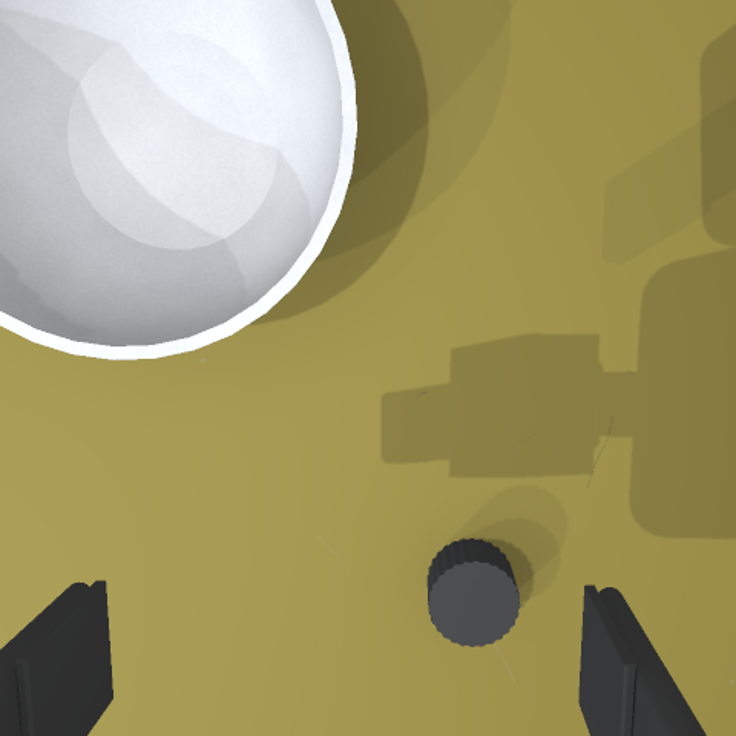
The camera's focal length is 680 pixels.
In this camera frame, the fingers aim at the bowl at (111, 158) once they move up.
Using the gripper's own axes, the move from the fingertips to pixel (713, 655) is 100 millimeters to the right, 68 millimeters down and 105 millimeters forward.
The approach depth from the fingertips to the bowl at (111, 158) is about 99 millimeters.
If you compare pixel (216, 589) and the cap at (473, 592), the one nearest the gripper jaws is the cap at (473, 592).
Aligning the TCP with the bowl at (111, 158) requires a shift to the left.
